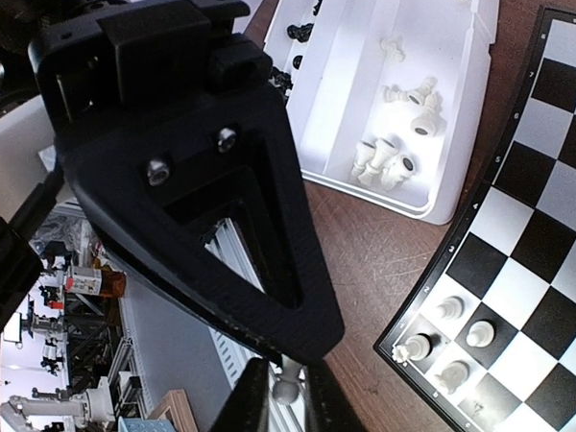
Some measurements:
The lateral move that lines the hand up with the white tray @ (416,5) is 12.4 centimeters right.
Projected onto the approach axis, the distance from the fingertips to the board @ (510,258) comes to 6.8 centimeters.
The distance from the fingertips to the white pawn @ (480,336) is 13.1 centimeters.
The separation between the fingertips and the black square @ (478,263) measures 14.5 centimeters.
